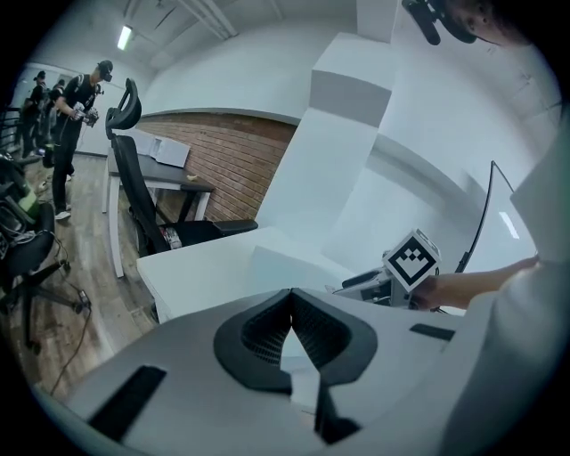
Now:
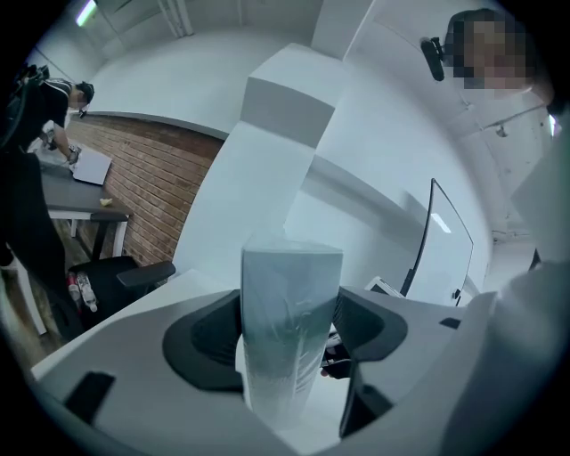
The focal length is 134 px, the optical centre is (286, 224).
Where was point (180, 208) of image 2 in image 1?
[258, 183]
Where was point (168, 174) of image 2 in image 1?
[247, 155]
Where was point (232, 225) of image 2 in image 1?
[308, 192]
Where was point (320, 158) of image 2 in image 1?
[383, 136]
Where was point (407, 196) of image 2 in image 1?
[468, 177]
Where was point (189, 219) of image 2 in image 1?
[271, 188]
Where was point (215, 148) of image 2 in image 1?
[289, 132]
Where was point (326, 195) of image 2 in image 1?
[389, 172]
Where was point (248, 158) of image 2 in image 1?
[320, 138]
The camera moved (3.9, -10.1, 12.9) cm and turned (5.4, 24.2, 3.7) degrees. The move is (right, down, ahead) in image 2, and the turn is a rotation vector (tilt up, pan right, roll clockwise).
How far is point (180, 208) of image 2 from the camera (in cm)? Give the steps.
Same point in image 1: (258, 183)
Lens distortion: too large to triangulate
Depth by eye ≈ 69.2 cm
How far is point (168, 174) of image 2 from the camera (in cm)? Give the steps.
Same point in image 1: (247, 155)
Lens distortion: too large to triangulate
Depth by eye ≈ 68.1 cm
